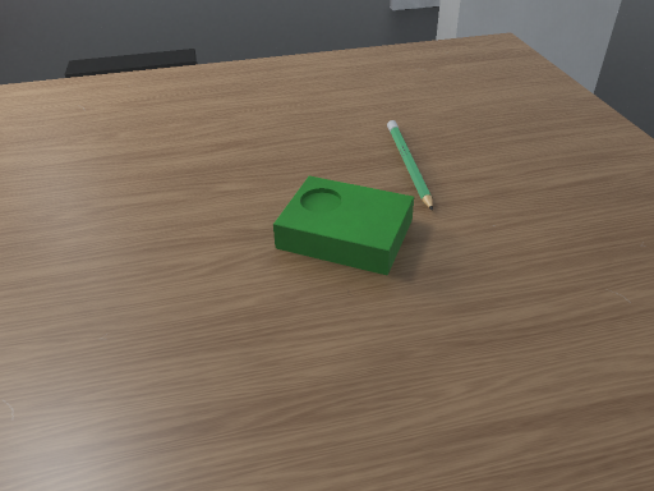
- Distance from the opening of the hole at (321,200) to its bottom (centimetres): 0.4 cm
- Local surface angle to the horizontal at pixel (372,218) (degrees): 0 deg
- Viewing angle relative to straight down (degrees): 50 deg
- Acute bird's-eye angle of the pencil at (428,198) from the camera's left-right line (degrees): 82 deg
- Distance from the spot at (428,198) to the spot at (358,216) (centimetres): 6.8 cm
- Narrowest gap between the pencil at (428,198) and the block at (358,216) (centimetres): 1.6 cm
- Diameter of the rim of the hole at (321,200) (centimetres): 2.9 cm
